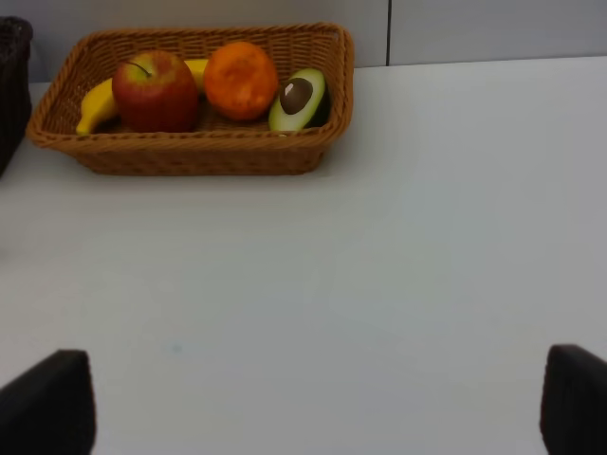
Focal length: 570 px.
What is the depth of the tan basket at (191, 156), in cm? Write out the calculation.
Physical size ≈ 29.3 cm
Edge pixels: (40, 101), (352, 98)
Size in the image = √((352 - 40)² + (101 - 98)²) = 312 px
Distance = focal length · physical size / size in the image = 570 · 29.3 / 312 = 53.5 cm
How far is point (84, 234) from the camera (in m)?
0.518
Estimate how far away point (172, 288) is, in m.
0.470
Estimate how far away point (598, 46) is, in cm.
63.1
